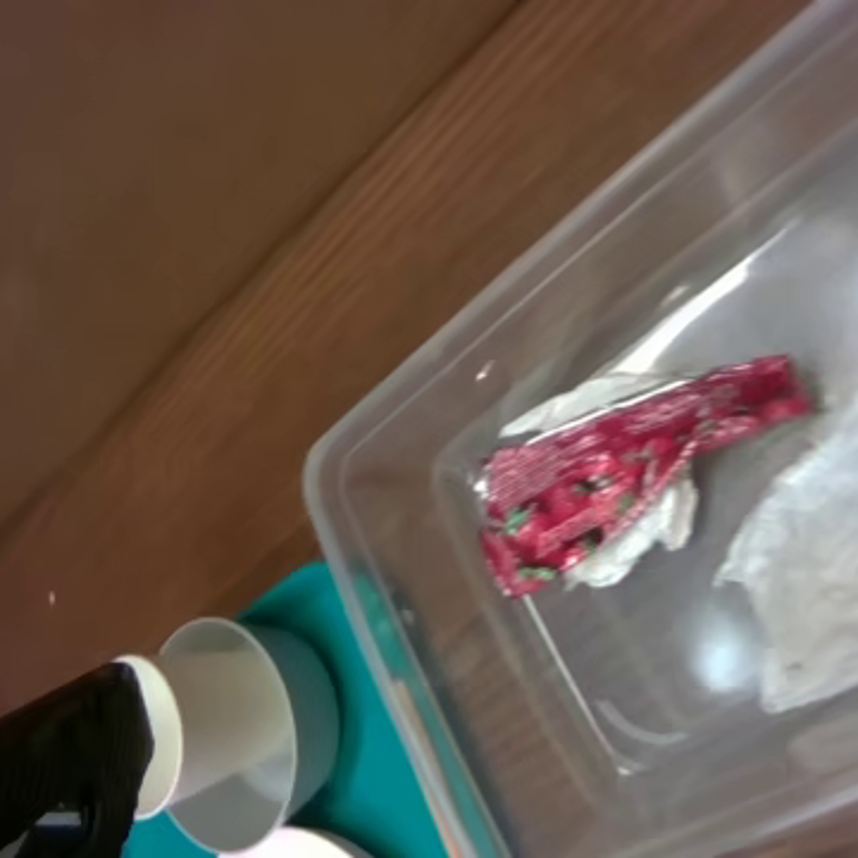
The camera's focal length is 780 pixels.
### Could you work out how far sideways the hand needs to shift to line up with the red wrapper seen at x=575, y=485?
right: 2.4 cm

### Ignoring left-right and up-down, how far ahead of the fingers along the gripper's pointing direction is the red wrapper?
about 19.9 cm

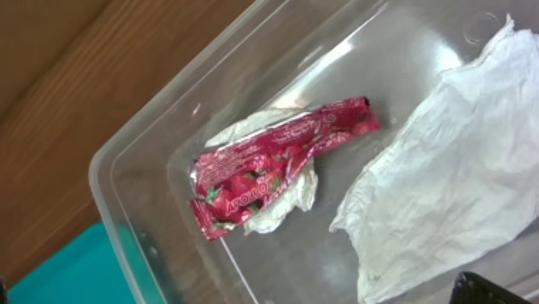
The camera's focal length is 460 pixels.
### Could you work out how far sideways the hand needs to shift to line up with the red wrapper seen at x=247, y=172?
right: 1.4 cm

### Ignoring left-right and up-down, how far ahead of the fingers along the gripper's pointing direction is the red wrapper?
about 20.4 cm

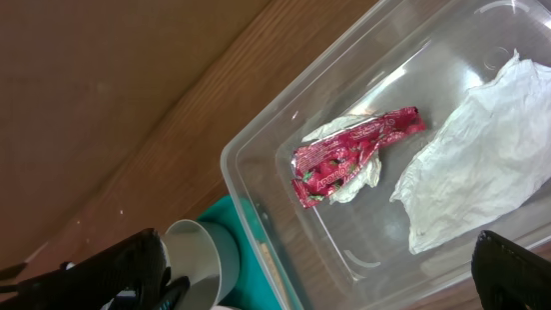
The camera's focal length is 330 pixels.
### Could you work out how far sideways the hand needs to shift to line up with the red wrapper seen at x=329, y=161?
right: 1.2 cm

### Ignoring left-right and up-down, how far ahead of the fingers along the gripper's pointing direction is the white napkin seen at x=522, y=121?
about 17.1 cm

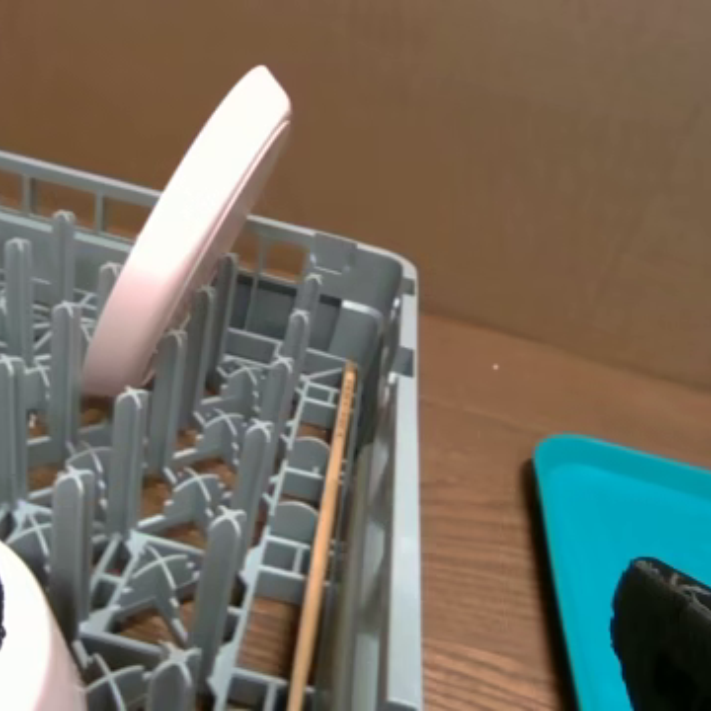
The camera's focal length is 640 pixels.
### Ignoring left-right and up-down, how far ahead of the fingers along the gripper's pointing direction is the thin wooden stick?
about 10.8 cm

